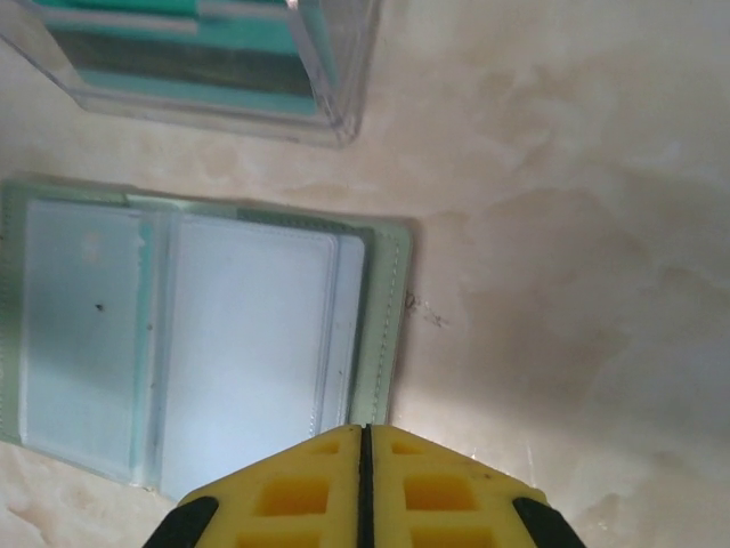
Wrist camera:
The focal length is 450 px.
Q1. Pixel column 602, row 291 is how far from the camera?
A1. 0.120 m

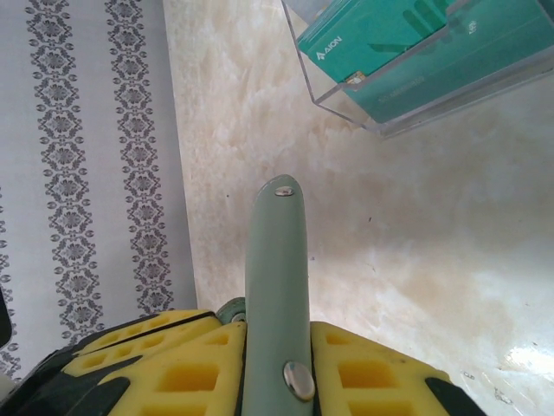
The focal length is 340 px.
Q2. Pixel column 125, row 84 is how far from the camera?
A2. 0.676 m

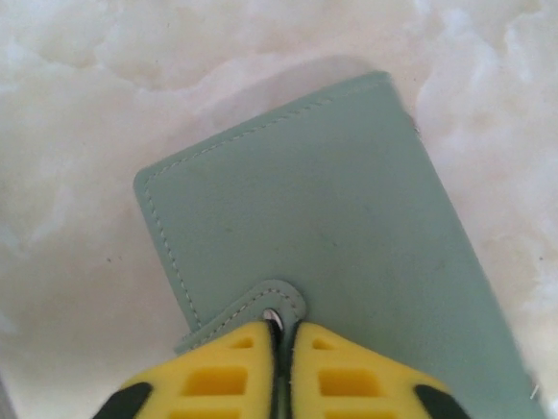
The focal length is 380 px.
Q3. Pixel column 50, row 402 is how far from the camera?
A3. 0.116 m

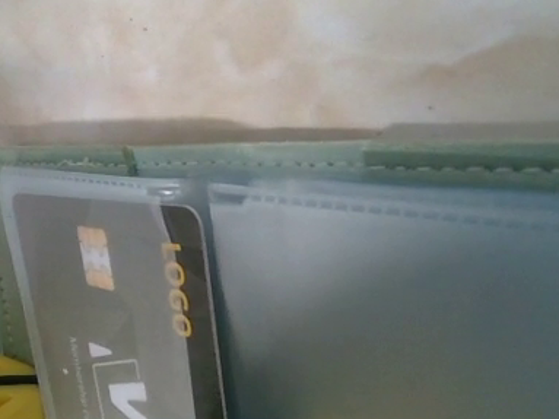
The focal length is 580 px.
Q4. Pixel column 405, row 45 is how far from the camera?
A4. 0.072 m

